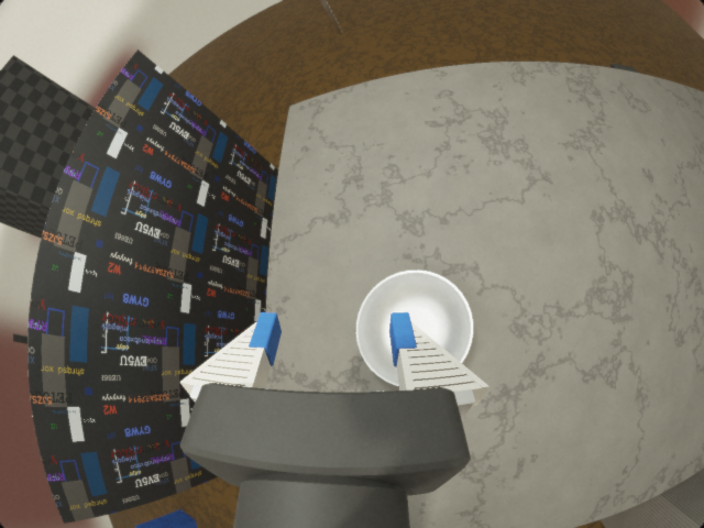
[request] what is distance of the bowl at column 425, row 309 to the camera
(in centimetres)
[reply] 40.4 centimetres
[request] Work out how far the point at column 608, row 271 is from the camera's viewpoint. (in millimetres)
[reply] 305 millimetres
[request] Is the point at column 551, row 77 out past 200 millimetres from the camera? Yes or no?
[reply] Yes
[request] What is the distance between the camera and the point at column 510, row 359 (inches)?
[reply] 13.4 inches
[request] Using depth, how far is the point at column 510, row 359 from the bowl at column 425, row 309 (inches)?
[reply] 6.2 inches
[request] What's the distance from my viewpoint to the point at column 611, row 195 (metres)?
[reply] 0.322 metres
